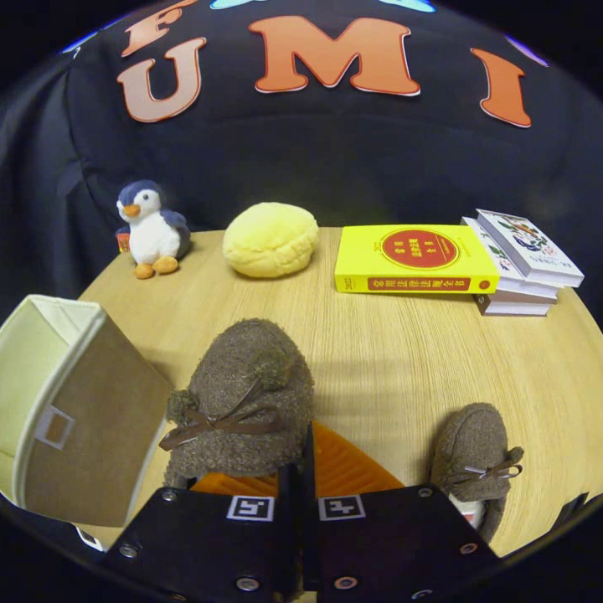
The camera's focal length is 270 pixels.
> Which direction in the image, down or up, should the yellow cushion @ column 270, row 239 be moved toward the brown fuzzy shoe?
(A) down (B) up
A
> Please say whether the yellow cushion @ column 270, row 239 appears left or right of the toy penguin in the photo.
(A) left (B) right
B
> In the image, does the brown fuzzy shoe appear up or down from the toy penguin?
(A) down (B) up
A
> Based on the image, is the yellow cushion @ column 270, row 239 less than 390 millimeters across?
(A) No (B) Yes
B
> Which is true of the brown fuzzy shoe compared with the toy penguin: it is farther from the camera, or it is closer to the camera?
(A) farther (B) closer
B
